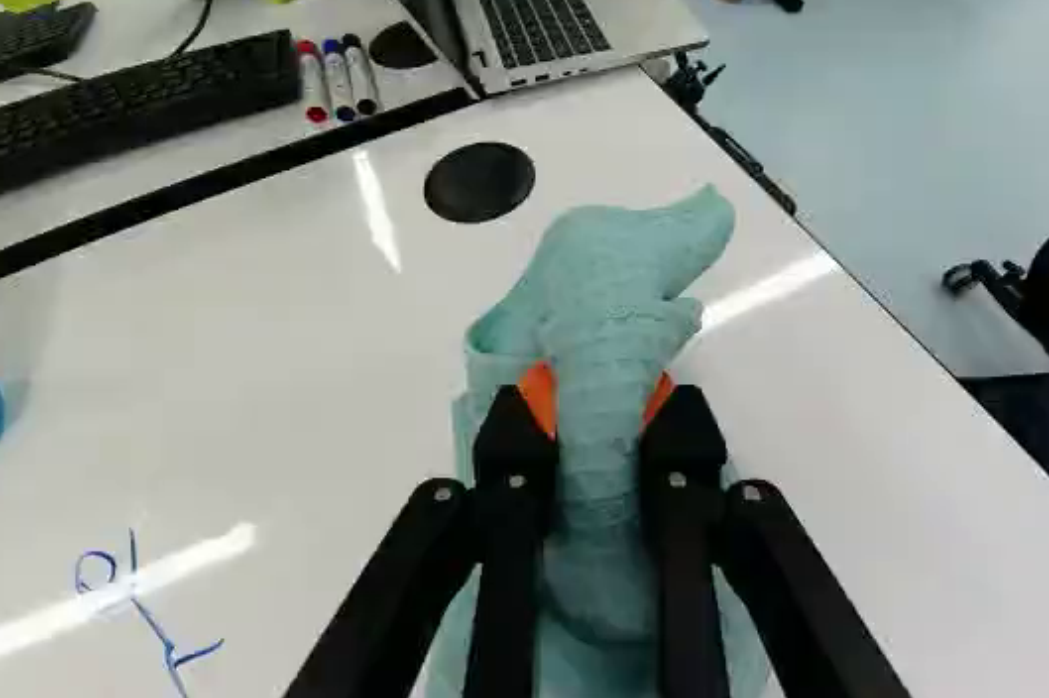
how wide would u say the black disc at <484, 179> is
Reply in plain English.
Edge to edge, the black disc at <484, 179> spans 87 millimetres.
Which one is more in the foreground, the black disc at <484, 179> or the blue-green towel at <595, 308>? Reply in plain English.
Of the black disc at <484, 179> and the blue-green towel at <595, 308>, the lower depth value goes to the blue-green towel.
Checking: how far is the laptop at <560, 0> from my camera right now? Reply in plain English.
The camera sees the laptop at <560, 0> at a depth of 493 millimetres.
